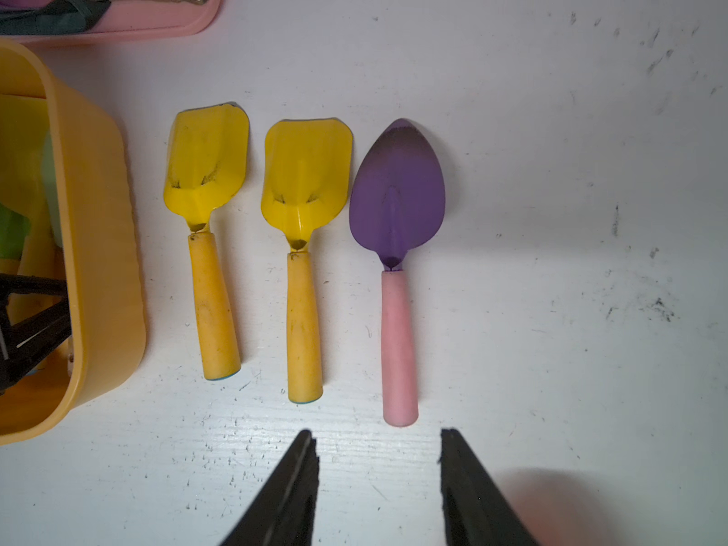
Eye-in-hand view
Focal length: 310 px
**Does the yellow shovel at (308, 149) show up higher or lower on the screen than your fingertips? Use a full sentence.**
The yellow shovel at (308, 149) is higher in the shot.

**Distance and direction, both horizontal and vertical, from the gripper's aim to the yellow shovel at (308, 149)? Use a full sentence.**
In its own frame, the gripper should go toward the yellow shovel at (308, 149) by 5.2 centimeters left and 6.1 centimeters up.

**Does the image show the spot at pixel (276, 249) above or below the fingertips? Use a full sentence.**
The spot at pixel (276, 249) appears above the fingertips in the image.

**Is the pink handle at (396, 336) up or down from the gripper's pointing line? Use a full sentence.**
In the gripper frame, the vertical direction toward the pink handle at (396, 336) is down.

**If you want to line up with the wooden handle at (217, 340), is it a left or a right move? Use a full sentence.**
From the hand's current position, the wooden handle at (217, 340) is to the left.

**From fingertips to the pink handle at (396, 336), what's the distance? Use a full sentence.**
Measured at the fingertips, my distance to the pink handle at (396, 336) is 11.9 centimeters.

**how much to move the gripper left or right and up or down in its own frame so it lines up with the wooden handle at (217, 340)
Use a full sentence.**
The in-plane displacement from the gripper axis to the wooden handle at (217, 340) amounts to 11.5 centimeters left and 5.3 centimeters down.

